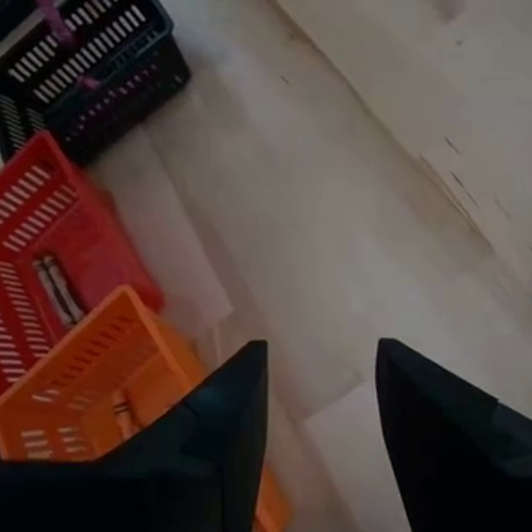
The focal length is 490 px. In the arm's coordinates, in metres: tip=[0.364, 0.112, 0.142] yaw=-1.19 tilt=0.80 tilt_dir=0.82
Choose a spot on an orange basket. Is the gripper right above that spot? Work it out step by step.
Orange basket: pixel (123, 353)
Spot straight below the gripper: (424, 405)
Offset right in the picture ≈ -0.169 m
Offset up in the picture ≈ 0.033 m
Picture right, in the arm's axes = (cos(yaw), sin(yaw)) = (cos(-1.19), sin(-1.19)) = (0.372, -0.928)
Picture up, in the arm's axes = (-sin(yaw), cos(yaw)) = (0.928, 0.372)
Move = offset right * picture right + offset up * picture up = -0.169 * (0.372, -0.928) + 0.033 * (0.928, 0.372) = (-0.032, 0.169) m
Goal = tip + move = (0.364, 0.112) + (-0.032, 0.169) = (0.332, 0.281) m
Length of the move = sqrt((-0.032)^2 + 0.169^2) = 0.172 m
Lined up (within 0.02 m)? 0.172 >= 0.02, so no
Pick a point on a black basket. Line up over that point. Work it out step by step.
Black basket: pixel (100, 106)
Spot straight below the gripper: (424, 405)
Offset right in the picture ≈ -0.199 m
Offset up in the picture ≈ 0.209 m
Picture right, in the arm's axes = (cos(yaw), sin(yaw)) = (cos(-1.19), sin(-1.19)) = (0.372, -0.928)
Picture up, in the arm's axes = (-sin(yaw), cos(yaw)) = (0.928, 0.372)
Move = offset right * picture right + offset up * picture up = -0.199 * (0.372, -0.928) + 0.209 * (0.928, 0.372) = (0.120, 0.262) m
Goal = tip + move = (0.364, 0.112) + (0.120, 0.262) = (0.484, 0.374) m
Length of the move = sqrt(0.120^2 + 0.262^2) = 0.288 m
Lined up to begin with (within 0.02 m)? 0.288 >= 0.02, so no
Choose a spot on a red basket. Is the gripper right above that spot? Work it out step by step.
Red basket: pixel (38, 214)
Spot straight below the gripper: (424, 405)
Offset right in the picture ≈ -0.265 m
Offset up in the picture ≈ 0.145 m
Picture right, in the arm's axes = (cos(yaw), sin(yaw)) = (cos(-1.19), sin(-1.19)) = (0.372, -0.928)
Picture up, in the arm's axes = (-sin(yaw), cos(yaw)) = (0.928, 0.372)
Move = offset right * picture right + offset up * picture up = -0.265 * (0.372, -0.928) + 0.145 * (0.928, 0.372) = (0.036, 0.300) m
Goal = tip + move = (0.364, 0.112) + (0.036, 0.300) = (0.400, 0.412) m
Length of the move = sqrt(0.036^2 + 0.300^2) = 0.302 m
Lined up (within 0.02 m)? 0.302 >= 0.02, so no
